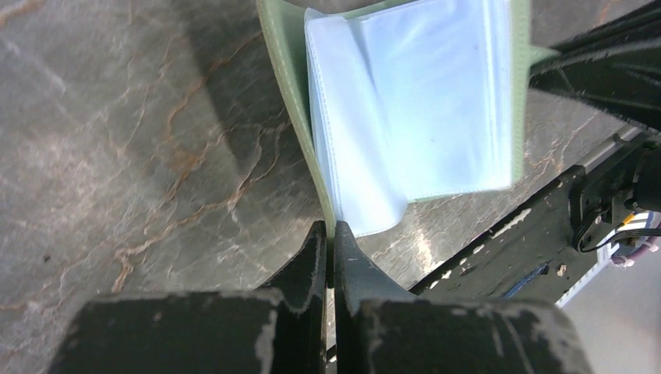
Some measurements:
Would you say pixel 86,256 sits under 3 inches away from the camera? Return a boolean. False
Can you estimate how far pixel 333,122 is from pixel 57,160 in inches? Round it. 4 inches.
which is nearer, pixel 90,115 or pixel 597,306 Pixel 90,115.
Roughly how far is pixel 175,28 from pixel 597,306 in the actual scene in inches? Round it. 18 inches.
Are the camera and pixel 196,330 separated by more than 3 inches? Return a boolean. False
